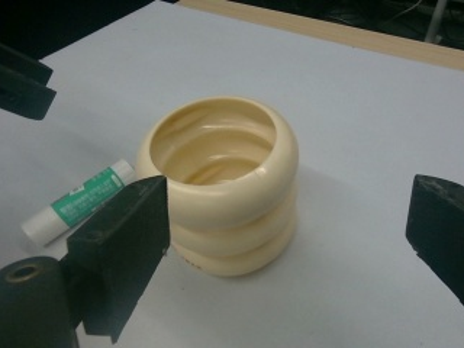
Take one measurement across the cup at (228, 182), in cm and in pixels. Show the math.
Actual size ~ 12.4 cm
Edge pixels: (190, 103), (268, 263)
Size in the image = sqrt((268 - 190)**2 + (263 - 103)**2) = 178 px
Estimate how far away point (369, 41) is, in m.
0.482
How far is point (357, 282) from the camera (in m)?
0.226
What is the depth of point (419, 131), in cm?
31.9
